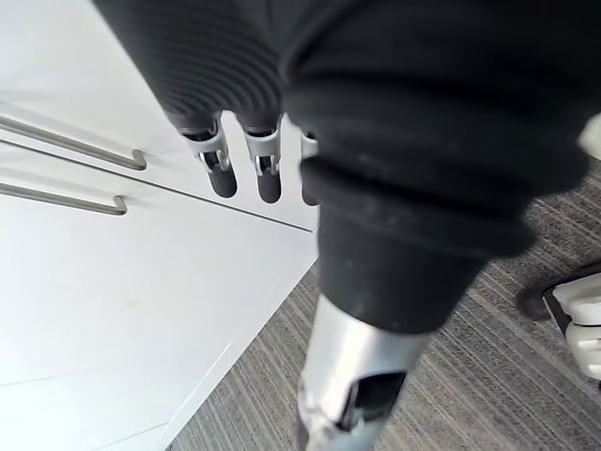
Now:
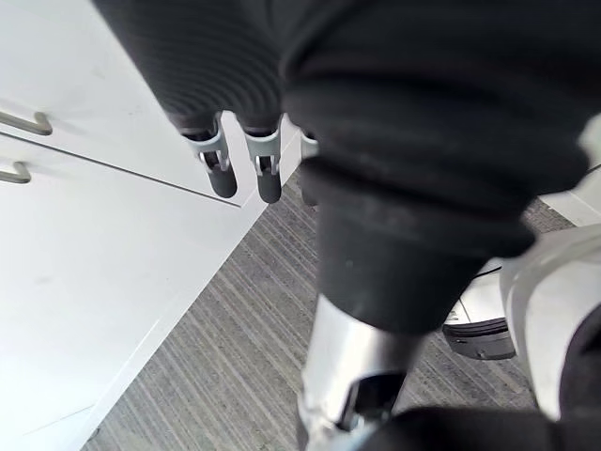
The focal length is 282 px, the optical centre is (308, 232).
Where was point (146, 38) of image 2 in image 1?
on the gripper
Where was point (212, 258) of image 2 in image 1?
[281, 284]
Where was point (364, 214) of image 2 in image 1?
on the gripper
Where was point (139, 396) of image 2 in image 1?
[209, 417]
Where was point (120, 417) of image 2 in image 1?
[191, 437]
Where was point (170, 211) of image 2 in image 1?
[244, 238]
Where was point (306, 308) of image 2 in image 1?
hidden
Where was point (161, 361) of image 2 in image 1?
[231, 384]
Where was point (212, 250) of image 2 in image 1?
[282, 276]
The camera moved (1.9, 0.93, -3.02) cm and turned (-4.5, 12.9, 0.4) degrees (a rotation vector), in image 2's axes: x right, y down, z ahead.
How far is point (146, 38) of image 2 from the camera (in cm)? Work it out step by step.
Match in image 1: it moves with the camera, so can't triangulate
Depth ≈ 6.3 cm
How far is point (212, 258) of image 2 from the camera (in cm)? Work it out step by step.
Match in image 1: (281, 284)
Lens distortion: small
Corrected for the turn = (281, 284) rotated by (4.5, -12.9, -0.4) degrees = (215, 264)
Shift in y = 264 - 258 = 6 px, too small to triangulate
Depth ≈ 71.1 cm
